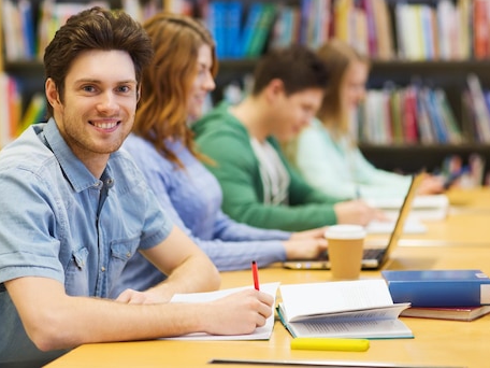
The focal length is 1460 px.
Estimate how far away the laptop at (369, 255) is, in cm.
335.2
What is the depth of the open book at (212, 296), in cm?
285.3
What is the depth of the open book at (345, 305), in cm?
270.7
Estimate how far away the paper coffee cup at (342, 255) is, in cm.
315.1
